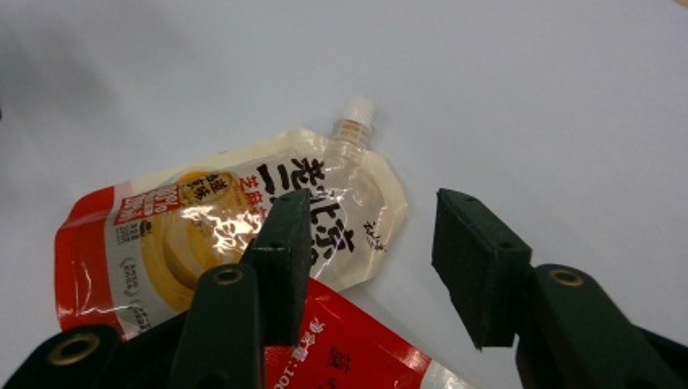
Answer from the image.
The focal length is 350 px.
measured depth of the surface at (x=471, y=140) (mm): 205
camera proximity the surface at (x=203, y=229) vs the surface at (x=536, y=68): surface at (x=203, y=229)
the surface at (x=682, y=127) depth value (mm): 210
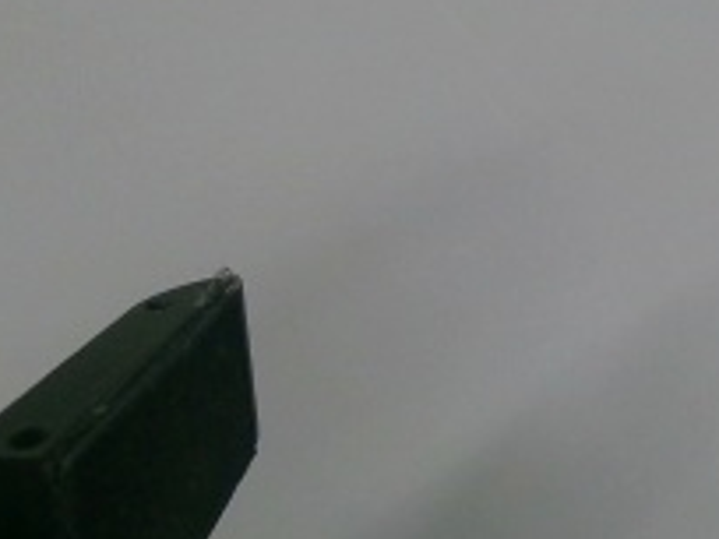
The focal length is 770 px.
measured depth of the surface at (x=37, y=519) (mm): 65
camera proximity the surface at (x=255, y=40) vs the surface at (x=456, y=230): surface at (x=456, y=230)
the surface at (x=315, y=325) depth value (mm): 168
